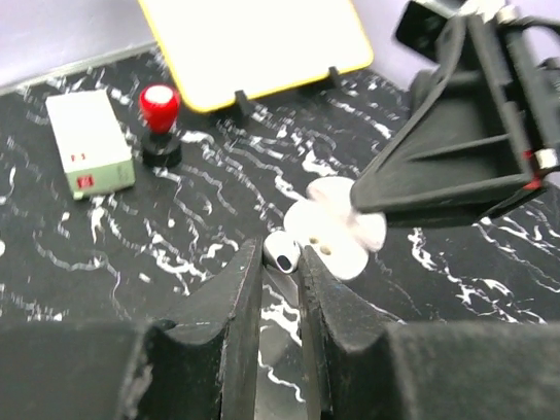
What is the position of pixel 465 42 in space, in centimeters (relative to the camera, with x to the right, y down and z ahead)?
(9.8, -8.8, 20.9)

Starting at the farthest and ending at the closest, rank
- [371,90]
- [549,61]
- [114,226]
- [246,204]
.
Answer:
[371,90], [246,204], [114,226], [549,61]

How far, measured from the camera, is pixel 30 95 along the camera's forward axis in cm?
44.6

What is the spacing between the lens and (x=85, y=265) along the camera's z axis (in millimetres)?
328

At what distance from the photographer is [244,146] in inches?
17.81

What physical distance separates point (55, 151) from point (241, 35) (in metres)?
0.246

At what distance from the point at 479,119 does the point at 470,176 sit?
33 mm

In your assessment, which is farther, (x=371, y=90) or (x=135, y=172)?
(x=371, y=90)

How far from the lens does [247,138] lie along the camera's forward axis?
0.463 m

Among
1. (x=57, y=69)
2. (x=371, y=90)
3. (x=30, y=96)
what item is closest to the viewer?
(x=30, y=96)

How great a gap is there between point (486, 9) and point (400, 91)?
37.9 cm

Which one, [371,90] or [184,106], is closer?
[184,106]

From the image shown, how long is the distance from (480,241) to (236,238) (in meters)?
0.256

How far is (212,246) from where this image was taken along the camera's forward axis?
36.0 centimetres

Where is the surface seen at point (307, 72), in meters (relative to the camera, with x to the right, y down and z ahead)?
(0.035, -0.176, 0.514)

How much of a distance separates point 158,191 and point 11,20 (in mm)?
266

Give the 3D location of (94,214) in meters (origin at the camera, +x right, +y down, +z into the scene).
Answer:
(-0.165, 0.004, 0.360)

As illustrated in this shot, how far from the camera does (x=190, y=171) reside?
415 mm

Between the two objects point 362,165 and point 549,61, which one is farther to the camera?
point 362,165

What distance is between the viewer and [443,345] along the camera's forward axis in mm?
33

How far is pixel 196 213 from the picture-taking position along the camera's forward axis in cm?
38.1

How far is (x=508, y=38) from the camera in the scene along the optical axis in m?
0.202

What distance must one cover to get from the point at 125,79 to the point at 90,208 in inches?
8.08
